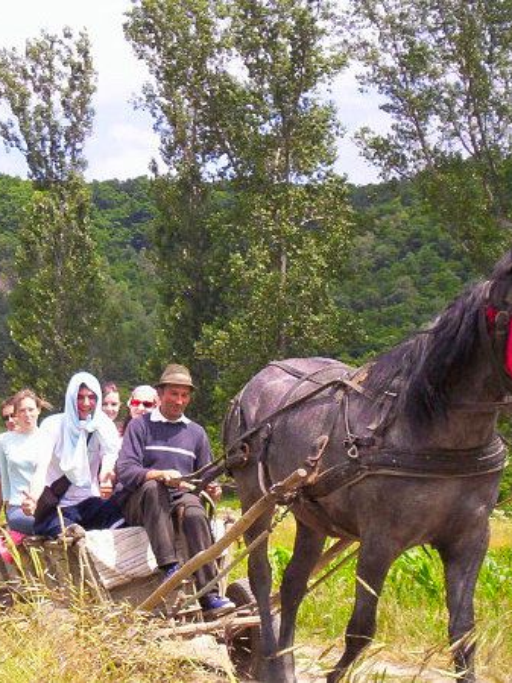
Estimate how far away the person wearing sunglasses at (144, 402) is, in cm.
830.5
